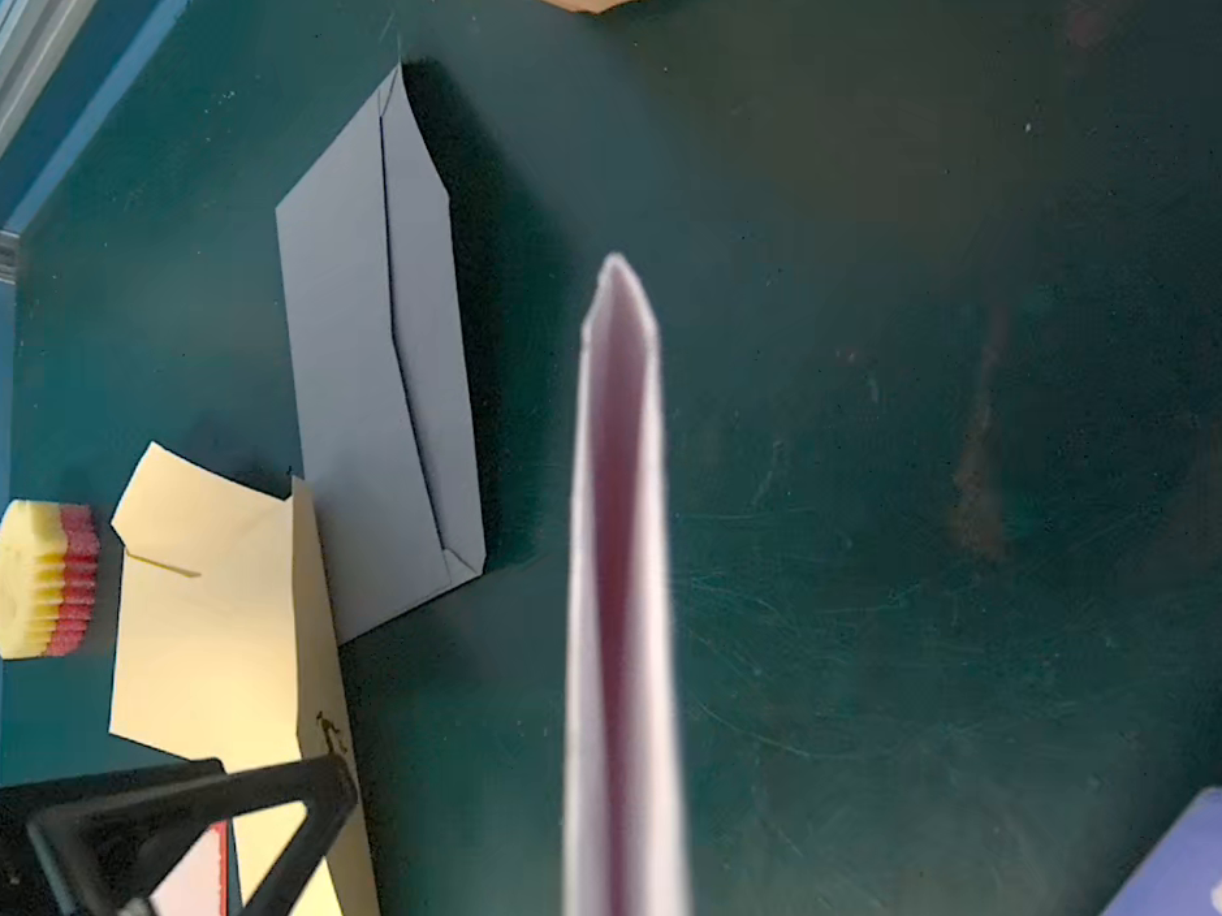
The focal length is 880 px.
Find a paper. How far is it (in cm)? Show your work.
Pixel: (387, 436)
Endpoints: (352, 121), (405, 610)
Size in pixels = sqrt((405 - 352)^2 + (610 - 121)^2) = 492 px
Physical size ≈ 21.3 cm
Distance = focal length * physical size / size in pixels = 880 * 21.3 / 492 = 38.1 cm
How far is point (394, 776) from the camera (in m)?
0.35
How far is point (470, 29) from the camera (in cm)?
35.0
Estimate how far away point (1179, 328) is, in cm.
18.0
